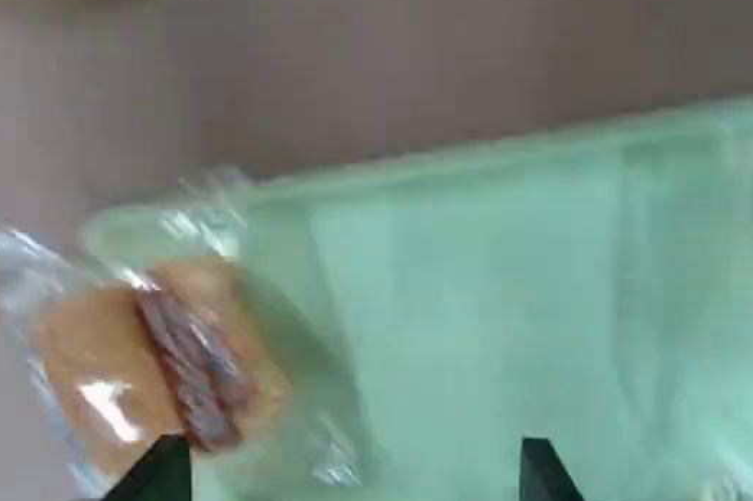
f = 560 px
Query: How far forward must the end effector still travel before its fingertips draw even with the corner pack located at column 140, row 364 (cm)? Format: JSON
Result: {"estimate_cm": 4.9}
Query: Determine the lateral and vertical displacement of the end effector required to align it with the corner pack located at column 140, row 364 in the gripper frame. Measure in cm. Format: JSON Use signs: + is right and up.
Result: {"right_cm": -8.4, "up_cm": 0.7}
